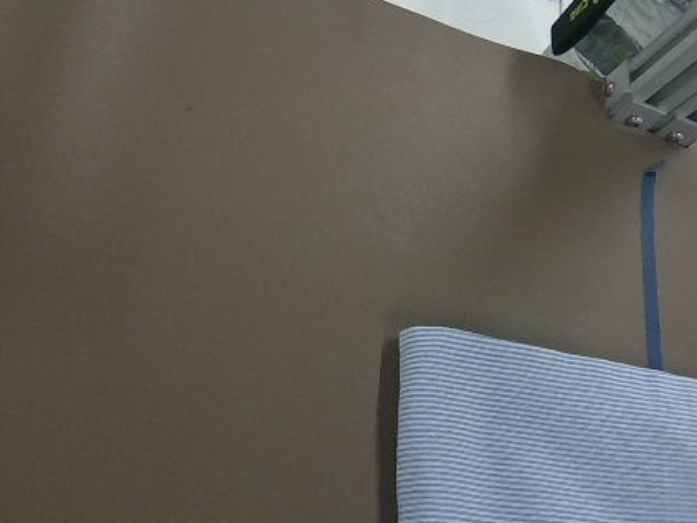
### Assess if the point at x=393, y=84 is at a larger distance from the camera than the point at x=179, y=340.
Yes

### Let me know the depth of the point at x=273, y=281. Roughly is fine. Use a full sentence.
The distance between the lens and the point at x=273, y=281 is 361 mm.

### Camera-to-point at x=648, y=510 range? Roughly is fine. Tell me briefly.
The camera depth at the point at x=648, y=510 is 384 mm.

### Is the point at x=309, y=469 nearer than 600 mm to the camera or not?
Yes

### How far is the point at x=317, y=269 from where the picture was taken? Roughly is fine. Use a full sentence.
From where the picture was taken, the point at x=317, y=269 is about 371 mm away.

